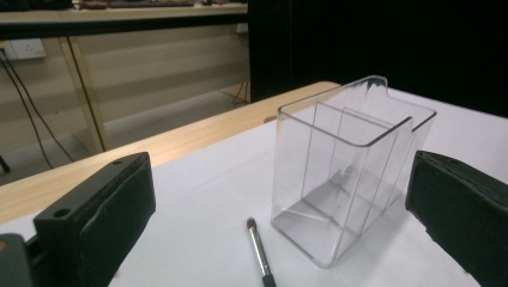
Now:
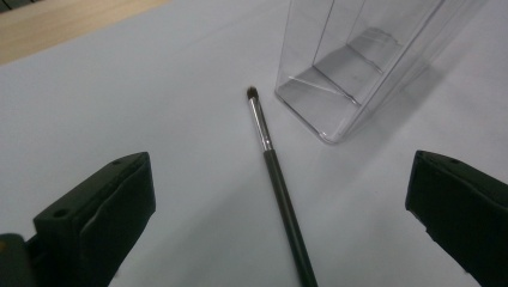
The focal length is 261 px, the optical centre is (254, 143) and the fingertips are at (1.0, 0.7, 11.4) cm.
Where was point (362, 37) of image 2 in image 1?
[340, 174]
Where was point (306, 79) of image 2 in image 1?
[297, 210]
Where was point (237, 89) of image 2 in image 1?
[238, 220]
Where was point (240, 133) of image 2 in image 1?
[240, 260]
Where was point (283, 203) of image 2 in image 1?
out of view
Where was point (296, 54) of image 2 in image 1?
[286, 189]
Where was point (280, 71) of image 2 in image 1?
[274, 203]
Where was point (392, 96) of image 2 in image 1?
[373, 219]
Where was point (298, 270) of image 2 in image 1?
out of view
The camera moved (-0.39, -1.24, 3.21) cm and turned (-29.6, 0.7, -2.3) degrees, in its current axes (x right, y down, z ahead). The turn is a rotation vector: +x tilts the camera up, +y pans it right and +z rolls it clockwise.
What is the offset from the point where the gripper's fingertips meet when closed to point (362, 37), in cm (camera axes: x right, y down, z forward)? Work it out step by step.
In image 1: (340, 174)
Lens distortion: small
Without the rotation = (340, 174) rotated by (29.6, -0.7, 2.3) degrees = (344, 37)
Parallax in x = 344 - 362 = -18 px
Pixels from centre = 344 - 254 = 90 px
Depth = (focal length · move right - pixels from centre · move ahead) / parallax = (261 · (-0.39) - 90 · 3.21) / (-18) = (-101.79 - 288.9) / (-18) = -390.69 / (-18) = 21.7 cm
Right of the camera = (x - centre x) · depth / focal length = (362 - 254) · 21.7 / 261 = 9.0 cm
Down from the camera = (y - centre y) · depth / focal length = (37 - 143) · 21.7 / 261 = -8.8 cm
From the fingertips = (right, down, depth) - fingertips = (9.0, -8.8, 21.7) - (1.0, 0.7, 11.4) = (8.0, -9.5, 10.3) cm
Between the fingers? no
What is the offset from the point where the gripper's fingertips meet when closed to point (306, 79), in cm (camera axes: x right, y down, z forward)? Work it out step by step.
In image 1: (297, 210)
Lens distortion: small
Without the rotation = (297, 210) rotated by (29.6, -0.7, 2.3) degrees = (294, 74)
Parallax in x = 294 - 306 = -12 px
Pixels from centre = 294 - 254 = 40 px
Depth = (focal length · move right - pixels from centre · move ahead) / parallax = (261 · (-0.39) - 40 · 3.21) / (-12) = (-101.79 - 128.4) / (-12) = -230.19 / (-12) = 19.2 cm
Right of the camera = (x - centre x) · depth / focal length = (306 - 254) · 19.2 / 261 = 3.8 cm
Down from the camera = (y - centre y) · depth / focal length = (79 - 143) · 19.2 / 261 = -4.7 cm
From the fingertips = (right, down, depth) - fingertips = (3.8, -4.7, 19.2) - (1.0, 0.7, 11.4) = (2.8, -5.4, 7.8) cm
Between the fingers? no
